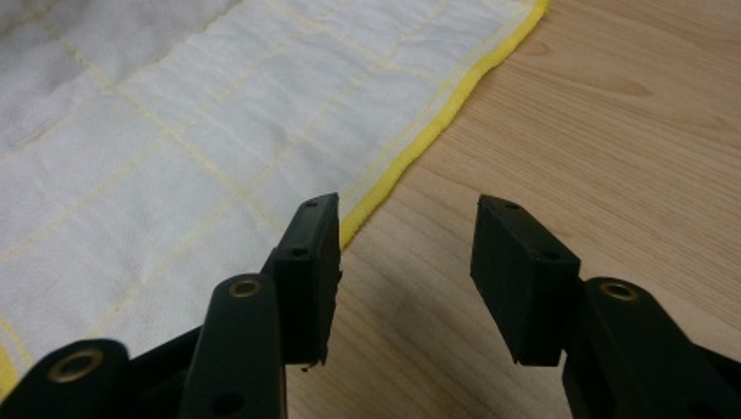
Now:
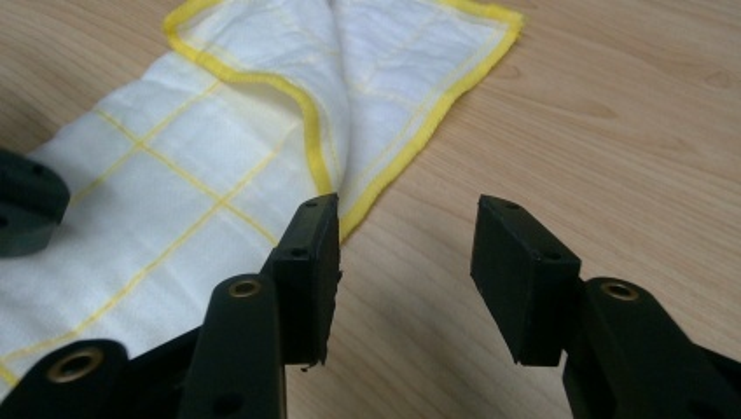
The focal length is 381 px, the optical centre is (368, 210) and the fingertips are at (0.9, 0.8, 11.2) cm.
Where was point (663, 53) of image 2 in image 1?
[700, 29]
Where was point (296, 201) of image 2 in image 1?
[319, 179]
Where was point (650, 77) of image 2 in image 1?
[687, 54]
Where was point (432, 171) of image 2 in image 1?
[458, 149]
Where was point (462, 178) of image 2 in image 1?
[489, 156]
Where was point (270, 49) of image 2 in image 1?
[290, 24]
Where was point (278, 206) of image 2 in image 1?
[301, 186]
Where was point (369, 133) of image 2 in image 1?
[393, 109]
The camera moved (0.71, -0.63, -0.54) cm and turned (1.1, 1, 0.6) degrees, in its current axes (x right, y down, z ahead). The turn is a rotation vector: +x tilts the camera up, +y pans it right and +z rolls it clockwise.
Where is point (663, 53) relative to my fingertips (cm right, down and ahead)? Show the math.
In image 1: (700, 29)
Lens distortion: small
Corrected for the turn = (700, 29) rotated by (-1.1, -1, -0.6) degrees = (684, 37)
Disparity in x = 684 - 663 = 21 px
Pixels from centre = 684 - 368 = 316 px
Depth = (focal length × move right - pixels from centre × move ahead) / disparity = (381 × 0.71 - 316 × (-0.54)) / 21 = (270.51 - (-170.64)) / 21 = 441.15 / 21 = 21.0 cm
Right of the camera ≈ 16.4 cm
Down from the camera ≈ -8.8 cm
From the fingertips = (right, down, depth) - fingertips = (16.4, -8.8, 21.0) - (0.9, 0.8, 11.2) = (15.5, -9.6, 9.8) cm
Between the fingers? no
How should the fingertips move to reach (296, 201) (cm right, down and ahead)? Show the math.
In image 1: (319, 179)
Lens distortion: small
Corrected for the turn = (319, 179) rotated by (-1.1, -1, -0.6) degrees = (312, 187)
Disparity in x = 312 - 296 = 16 px
Pixels from centre = 312 - 368 = -56 px
Depth = (focal length × move right - pixels from centre × move ahead) / disparity = (381 × 0.71 - (-56) × (-0.54)) / 16 = (270.51 - 30.24) / 16 = 240.27 / 16 = 15.0 cm
Right of the camera = (x - centre x) × depth / focal length = (296 - 368) × 15.0 / 381 = -2.8 cm
Down from the camera = (y - centre y) × depth / focal length = (201 - 210) × 15.0 / 381 = -0.4 cm
From the fingertips = (right, down, depth) - fingertips = (-2.8, -0.4, 15.0) - (0.9, 0.8, 11.2) = (-3.7, -1.2, 3.8) cm
Between the fingers? no
